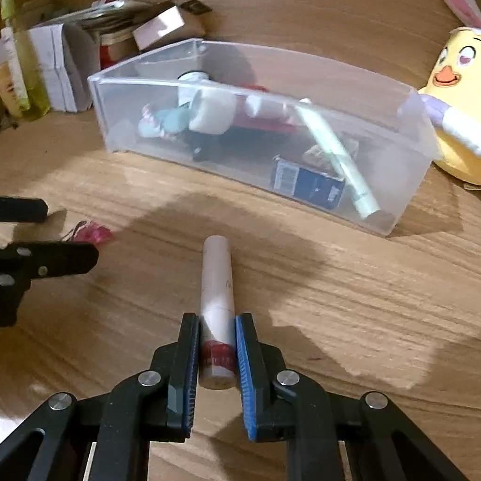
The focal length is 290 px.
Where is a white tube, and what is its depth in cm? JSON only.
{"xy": [217, 369], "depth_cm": 10.0}
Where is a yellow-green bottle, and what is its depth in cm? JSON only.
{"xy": [30, 92], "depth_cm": 31.2}
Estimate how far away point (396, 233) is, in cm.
17.8
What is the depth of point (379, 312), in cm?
14.1
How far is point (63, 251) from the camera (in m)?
0.13
